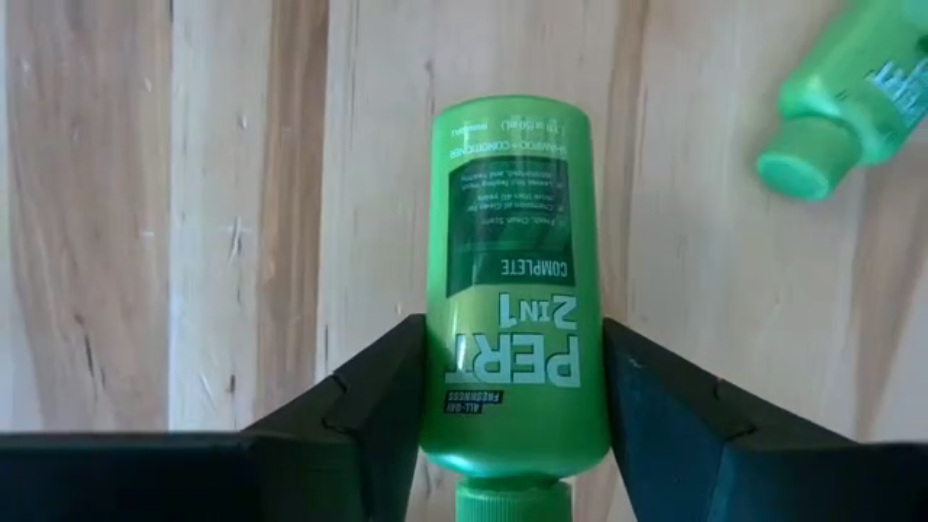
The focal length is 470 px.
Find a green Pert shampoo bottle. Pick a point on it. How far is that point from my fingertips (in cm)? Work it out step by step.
Where the fingertips would meet: at (510, 347), depth ≈ 11.0 cm
Green Pert shampoo bottle: at (514, 422), depth ≈ 8.2 cm
Ahead = object depth - fingertip depth = 8.2 - 11.0 = -2.8 cm
Right of the fingertips ≈ -0.2 cm
Down from the fingertips ≈ 0.8 cm
Distance = √(ahead² + right² + down²) = √((-2.8)² + (-0.2)² + 0.8²) = 2.9 cm
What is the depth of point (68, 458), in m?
0.03
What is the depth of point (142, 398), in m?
0.14
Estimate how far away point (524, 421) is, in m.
0.08
